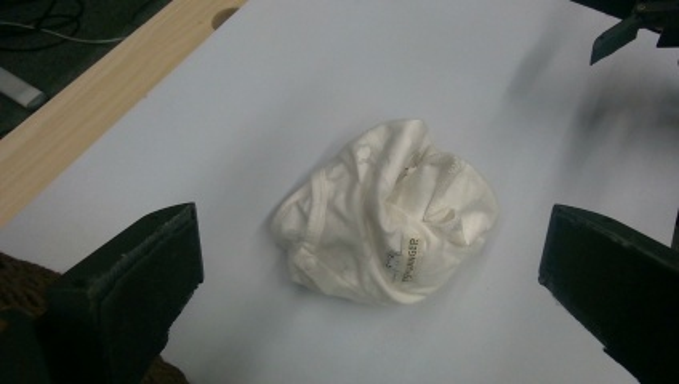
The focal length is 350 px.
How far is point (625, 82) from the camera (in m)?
0.385
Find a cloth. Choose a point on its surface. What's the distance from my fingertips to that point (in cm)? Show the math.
Where the fingertips would meet: at (371, 212), depth ≈ 11.2 cm
Cloth: at (385, 212), depth ≈ 21.0 cm
Forward = object depth - fingertip depth = 21.0 - 11.2 = 9.8 cm
Right of the fingertips ≈ 1.8 cm
Down from the fingertips ≈ 0.6 cm
Straight-line distance = sqrt(forward^2 + right^2 + down^2) = sqrt(9.8^2 + 1.8^2 + 0.6^2) = 10.0 cm
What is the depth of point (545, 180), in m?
0.330
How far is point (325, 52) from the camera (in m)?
0.384
